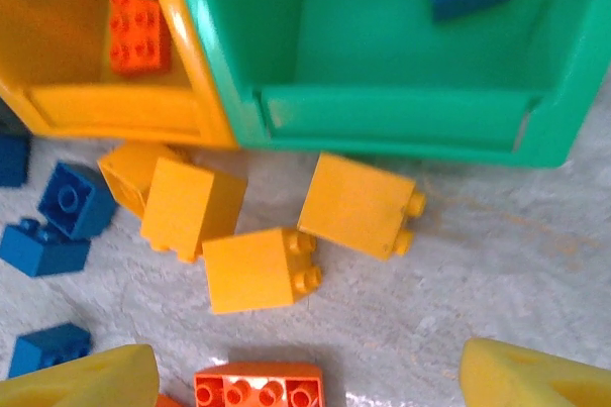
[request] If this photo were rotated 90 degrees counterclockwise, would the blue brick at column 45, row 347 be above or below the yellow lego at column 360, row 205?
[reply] below
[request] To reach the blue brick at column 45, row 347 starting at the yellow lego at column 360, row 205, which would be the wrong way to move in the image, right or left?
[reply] right
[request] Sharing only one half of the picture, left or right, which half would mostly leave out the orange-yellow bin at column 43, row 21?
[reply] right
